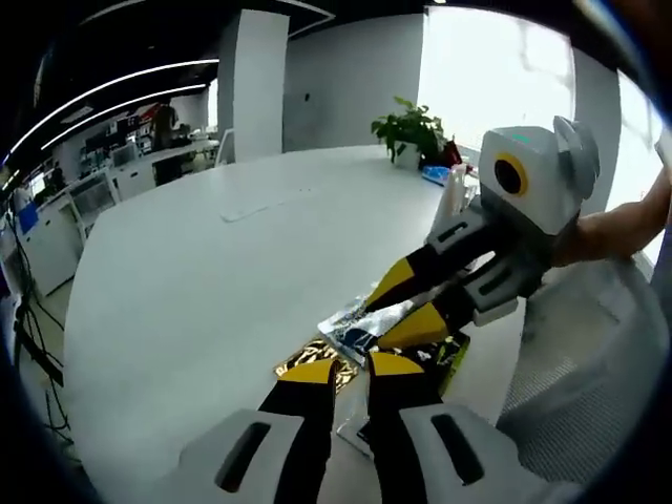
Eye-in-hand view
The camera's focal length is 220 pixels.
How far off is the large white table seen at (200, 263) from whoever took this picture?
12.8 inches.

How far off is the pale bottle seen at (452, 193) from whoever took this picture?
7.5 inches.

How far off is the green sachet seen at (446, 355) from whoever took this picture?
8.6 inches.

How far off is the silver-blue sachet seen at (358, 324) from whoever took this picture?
10.0 inches.

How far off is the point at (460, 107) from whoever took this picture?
67.4 inches.

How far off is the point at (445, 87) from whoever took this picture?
66.5 inches.

